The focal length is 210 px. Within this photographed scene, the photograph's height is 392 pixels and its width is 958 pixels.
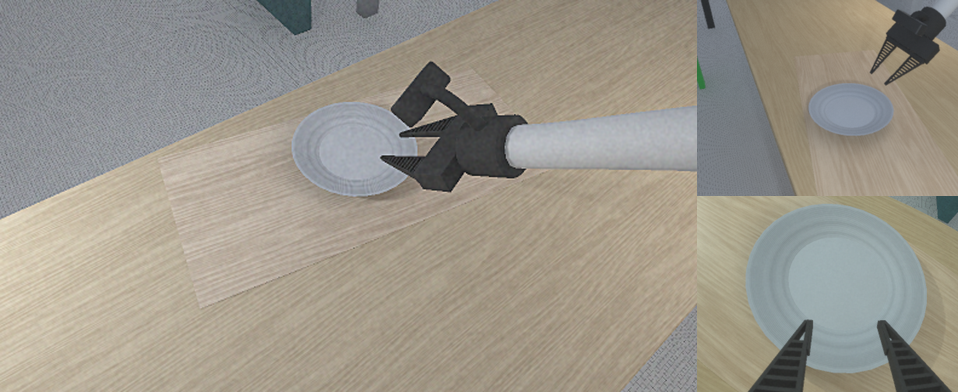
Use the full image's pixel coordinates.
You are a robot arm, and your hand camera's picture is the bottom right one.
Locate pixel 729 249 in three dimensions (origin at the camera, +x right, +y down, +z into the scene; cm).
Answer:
(-11.3, -5.1, 21.8)

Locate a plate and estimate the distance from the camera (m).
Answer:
(836, 284), 0.218 m

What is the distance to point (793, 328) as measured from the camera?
7.31 inches

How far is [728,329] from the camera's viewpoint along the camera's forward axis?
185mm

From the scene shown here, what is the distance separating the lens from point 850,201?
27.9 centimetres

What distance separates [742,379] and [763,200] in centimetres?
22.3

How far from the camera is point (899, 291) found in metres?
0.222

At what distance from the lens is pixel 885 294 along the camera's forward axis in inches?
8.81

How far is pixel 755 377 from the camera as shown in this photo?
0.173 meters

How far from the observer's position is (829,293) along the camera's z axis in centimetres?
21.3

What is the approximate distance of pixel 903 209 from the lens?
29.4 centimetres

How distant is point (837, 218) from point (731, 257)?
13.5cm

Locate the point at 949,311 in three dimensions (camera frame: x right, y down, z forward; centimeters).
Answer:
(15.7, 2.3, 23.5)
